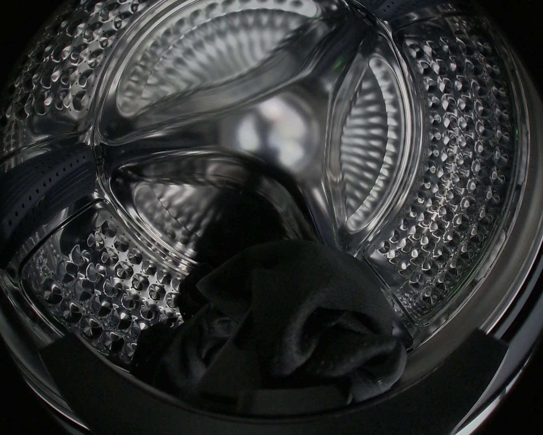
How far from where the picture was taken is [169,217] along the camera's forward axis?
0.187 m

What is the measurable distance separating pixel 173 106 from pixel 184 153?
53 millimetres

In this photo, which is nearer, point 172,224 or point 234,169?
point 234,169

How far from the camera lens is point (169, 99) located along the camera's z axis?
11.0 centimetres

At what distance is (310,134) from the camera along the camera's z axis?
0.136 metres

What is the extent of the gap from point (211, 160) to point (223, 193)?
0.136ft

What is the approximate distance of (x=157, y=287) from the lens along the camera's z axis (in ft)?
0.517

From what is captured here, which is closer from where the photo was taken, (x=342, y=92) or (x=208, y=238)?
(x=342, y=92)

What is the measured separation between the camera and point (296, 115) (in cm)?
12.6

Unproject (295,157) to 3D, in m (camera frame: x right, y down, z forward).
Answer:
(0.025, -0.063, 0.148)

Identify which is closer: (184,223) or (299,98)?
(299,98)

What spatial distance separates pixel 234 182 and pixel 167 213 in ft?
0.370

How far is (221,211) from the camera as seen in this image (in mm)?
185

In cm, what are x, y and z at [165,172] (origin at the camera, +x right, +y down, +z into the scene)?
(-12.6, -5.3, 14.9)

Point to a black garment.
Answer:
(305, 318)

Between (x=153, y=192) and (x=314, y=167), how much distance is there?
0.208 metres

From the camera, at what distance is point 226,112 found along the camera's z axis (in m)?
0.121

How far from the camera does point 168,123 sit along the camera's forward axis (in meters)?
0.121
